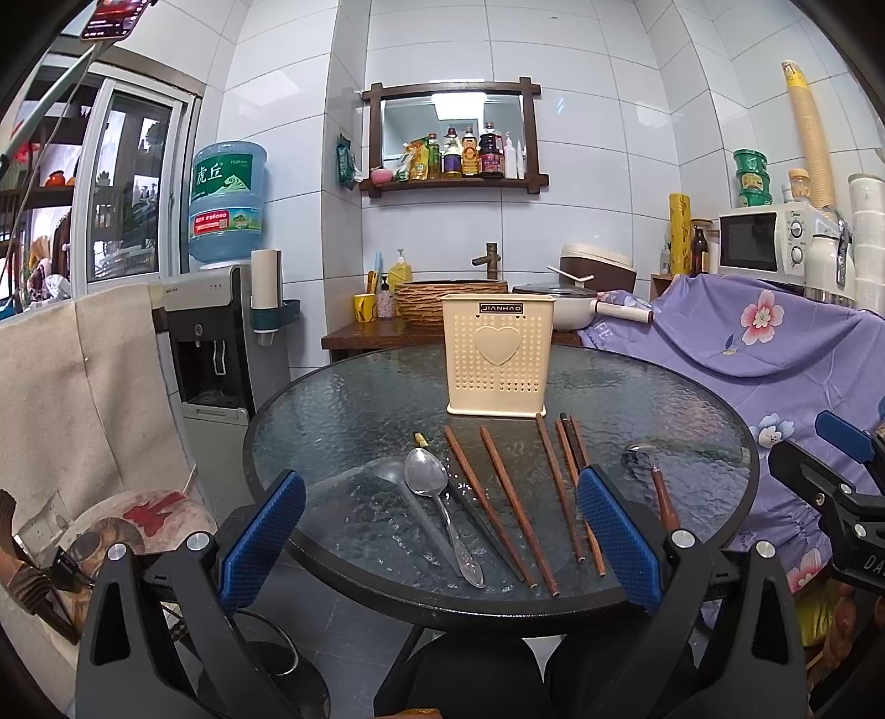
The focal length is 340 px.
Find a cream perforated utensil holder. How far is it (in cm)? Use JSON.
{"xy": [496, 335], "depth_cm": 41.3}
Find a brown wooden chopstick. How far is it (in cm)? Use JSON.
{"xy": [530, 580], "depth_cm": 18.8}
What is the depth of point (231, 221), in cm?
78.6
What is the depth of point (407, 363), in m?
0.71
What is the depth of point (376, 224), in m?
1.35
